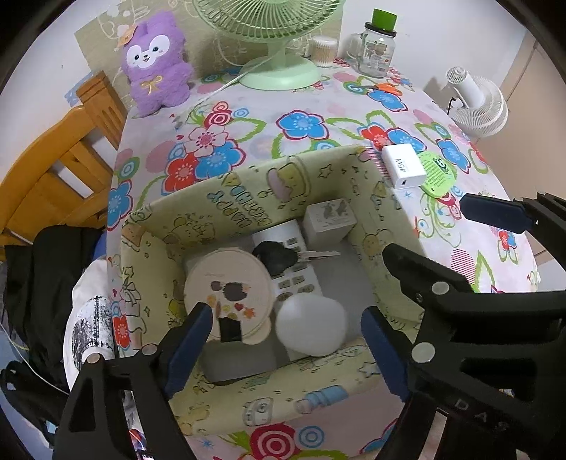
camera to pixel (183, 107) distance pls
32.3 cm
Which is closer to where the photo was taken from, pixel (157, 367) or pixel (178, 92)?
pixel (157, 367)
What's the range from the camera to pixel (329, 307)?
15.6 cm
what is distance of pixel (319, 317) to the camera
15.5 cm
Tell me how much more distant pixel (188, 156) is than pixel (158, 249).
11.3 cm
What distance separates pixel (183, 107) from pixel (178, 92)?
3.6 cm
